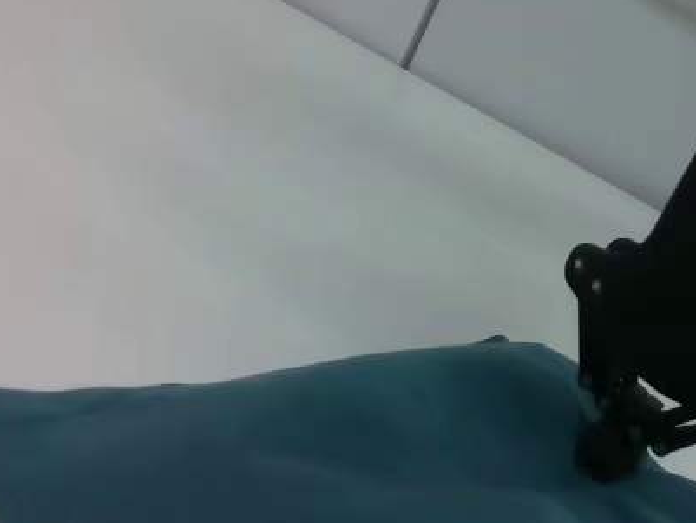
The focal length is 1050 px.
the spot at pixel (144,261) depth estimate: 42 centimeters
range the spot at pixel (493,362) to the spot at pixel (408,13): 42 centimeters
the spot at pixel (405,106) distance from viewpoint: 69 centimeters
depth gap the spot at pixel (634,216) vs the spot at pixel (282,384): 34 centimeters
